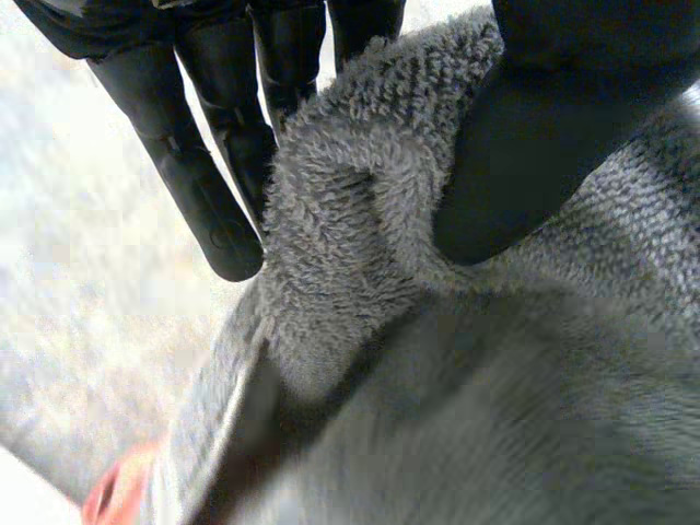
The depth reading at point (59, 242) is 17.9 inches.
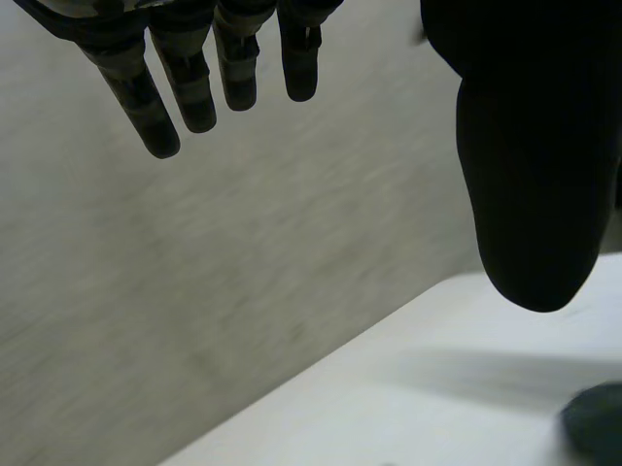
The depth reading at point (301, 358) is 28.5 inches.
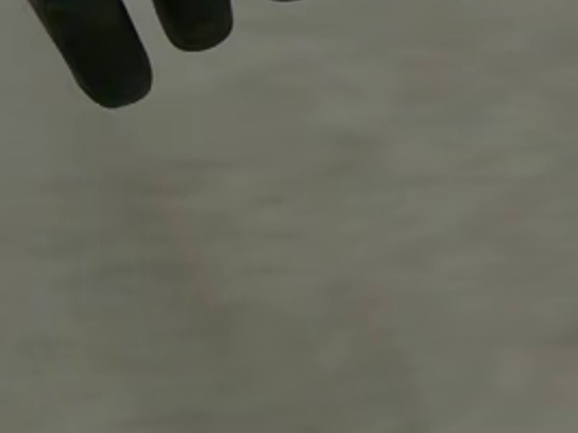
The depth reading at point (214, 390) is 24.4 inches.
